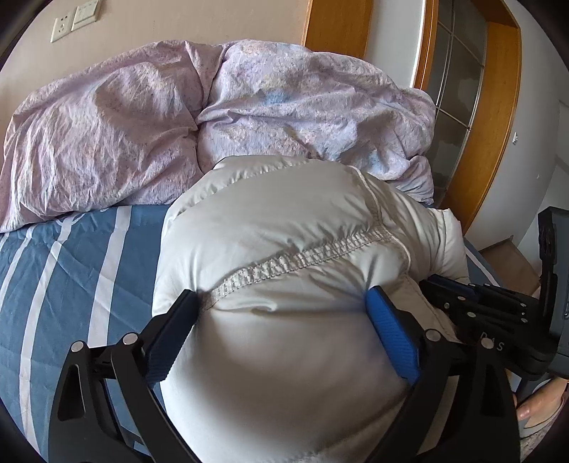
Q1. please estimate depth for the point at (122,92)
[centimetres] Roughly is fine. Number only.
A1. 24

Q2. Could you estimate how far the point at (268,276) is from the camera in centimetres? Roughly is fine. Number only.
A2. 11

Q3. Could you estimate how far the point at (323,244) is from the camera in centimetres? Roughly is fine. Number only.
A3. 12

Q4. Which one's further back, the point at (405,267) or the point at (404,97)?
A4. point at (404,97)

Q5. What's the z-distance of the point at (321,251) from the camera in centimetres? Roughly is fine. Number only.
A5. 12

Q6. Determine whether the point at (436,198) is positioned at a distance of less than 60 centimeters from the camera. Answer yes or no.
A6. no

Q7. I'd like to know the distance between the point at (321,251) and the point at (122,92). [centimetres] Roughly is fine. Number only.
A7. 41

Q8. Could you tell me how far apart the point at (436,198) and the point at (405,267) really are in centimetres? Roughly is fine. Number only.
A8. 155

